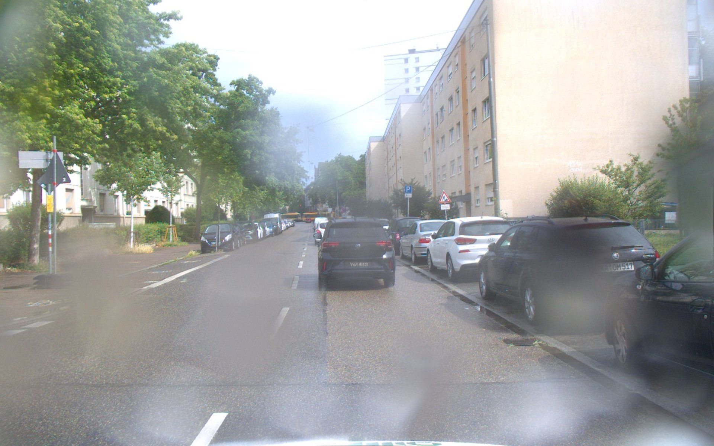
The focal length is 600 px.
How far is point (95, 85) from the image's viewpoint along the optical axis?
19.3 m

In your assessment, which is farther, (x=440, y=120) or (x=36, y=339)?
(x=440, y=120)

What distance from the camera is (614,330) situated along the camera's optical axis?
6.40m

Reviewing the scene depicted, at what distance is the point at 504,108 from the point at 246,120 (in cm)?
1994

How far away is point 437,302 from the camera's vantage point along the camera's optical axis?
446 inches

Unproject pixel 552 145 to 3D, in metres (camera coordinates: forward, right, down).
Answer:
(38.07, 12.04, -4.44)

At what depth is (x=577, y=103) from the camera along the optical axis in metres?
37.6

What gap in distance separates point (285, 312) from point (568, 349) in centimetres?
502

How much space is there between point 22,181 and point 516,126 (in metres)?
28.2

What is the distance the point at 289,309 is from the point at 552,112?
3164cm

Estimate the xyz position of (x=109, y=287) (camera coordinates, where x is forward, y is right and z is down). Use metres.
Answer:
(14.60, -6.15, 1.59)

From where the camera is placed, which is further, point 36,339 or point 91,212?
point 91,212

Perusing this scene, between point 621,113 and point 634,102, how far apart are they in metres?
1.10

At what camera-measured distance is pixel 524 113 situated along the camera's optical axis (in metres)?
38.0

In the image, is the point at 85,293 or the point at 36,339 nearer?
the point at 36,339

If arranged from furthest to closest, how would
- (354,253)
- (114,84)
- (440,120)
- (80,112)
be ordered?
(440,120)
(114,84)
(80,112)
(354,253)

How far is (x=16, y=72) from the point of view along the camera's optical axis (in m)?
17.8

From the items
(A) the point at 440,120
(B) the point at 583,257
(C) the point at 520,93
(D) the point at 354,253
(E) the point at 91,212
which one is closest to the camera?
(B) the point at 583,257

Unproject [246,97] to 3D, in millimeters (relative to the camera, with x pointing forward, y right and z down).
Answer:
(50133, -9692, -9688)

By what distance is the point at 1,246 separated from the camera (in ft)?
62.8

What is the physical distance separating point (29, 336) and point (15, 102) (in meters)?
11.7

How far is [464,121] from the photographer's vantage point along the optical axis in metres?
48.8

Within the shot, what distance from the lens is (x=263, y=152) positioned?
4329 cm
